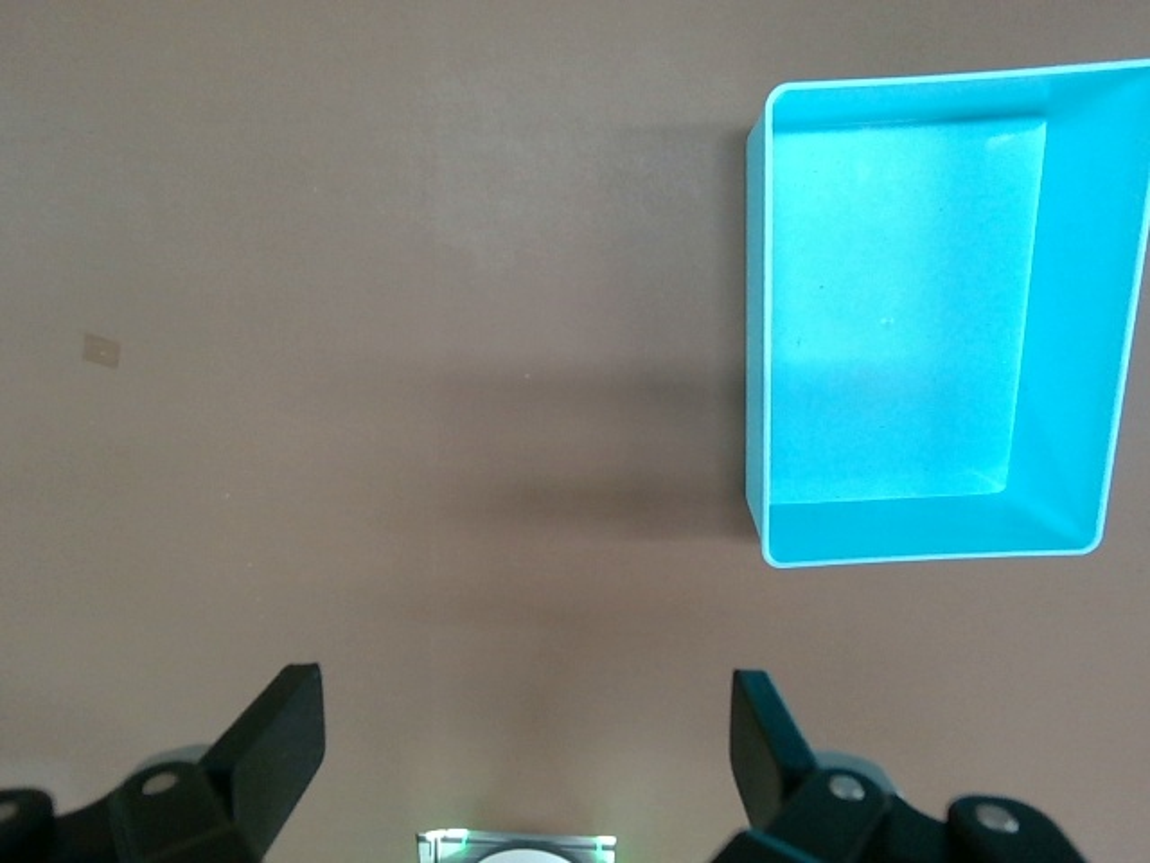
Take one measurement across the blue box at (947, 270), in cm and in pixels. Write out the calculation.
True span: about 32.0 cm
Opposite edges: (947, 76), (947, 558)
Span in the image = 558 - 76 = 482 px
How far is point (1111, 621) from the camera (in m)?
0.61
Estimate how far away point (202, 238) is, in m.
0.55
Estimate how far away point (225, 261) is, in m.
0.55
